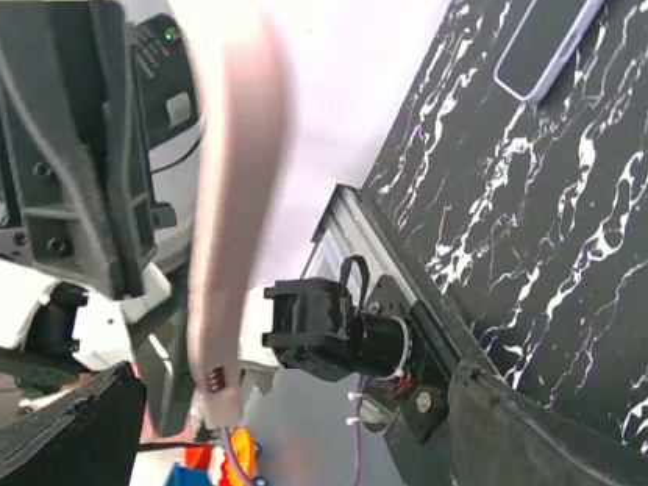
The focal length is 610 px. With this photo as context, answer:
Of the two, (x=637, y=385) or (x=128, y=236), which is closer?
(x=128, y=236)

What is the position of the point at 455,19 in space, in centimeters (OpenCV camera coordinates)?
(14.4, -24.5, 70.0)

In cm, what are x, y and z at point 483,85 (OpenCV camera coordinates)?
(15.5, -15.3, 61.6)

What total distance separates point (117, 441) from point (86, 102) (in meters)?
0.150

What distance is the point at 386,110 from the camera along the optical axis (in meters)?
0.796

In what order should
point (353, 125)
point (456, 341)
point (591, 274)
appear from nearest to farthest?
point (591, 274), point (456, 341), point (353, 125)

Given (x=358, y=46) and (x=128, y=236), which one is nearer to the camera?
(x=128, y=236)

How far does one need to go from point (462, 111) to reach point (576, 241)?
227 mm

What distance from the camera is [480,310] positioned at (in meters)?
0.533

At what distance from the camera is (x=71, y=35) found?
0.766 ft

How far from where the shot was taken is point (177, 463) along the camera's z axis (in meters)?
2.515

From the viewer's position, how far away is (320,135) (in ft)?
2.684

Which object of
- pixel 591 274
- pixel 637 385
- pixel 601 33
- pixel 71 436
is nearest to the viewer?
pixel 71 436

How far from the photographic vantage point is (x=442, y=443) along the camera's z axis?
532 mm

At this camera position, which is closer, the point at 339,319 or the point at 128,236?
the point at 128,236

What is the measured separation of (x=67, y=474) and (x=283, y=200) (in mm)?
765

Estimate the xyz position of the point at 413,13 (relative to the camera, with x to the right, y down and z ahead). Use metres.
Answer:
(0.106, -0.275, 0.765)

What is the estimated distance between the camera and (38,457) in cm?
8.5

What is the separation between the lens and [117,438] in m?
0.124

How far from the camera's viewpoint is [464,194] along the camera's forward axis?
599 millimetres

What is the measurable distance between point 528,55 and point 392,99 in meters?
0.259

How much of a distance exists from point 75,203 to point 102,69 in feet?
0.213

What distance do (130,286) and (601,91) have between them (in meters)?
0.409
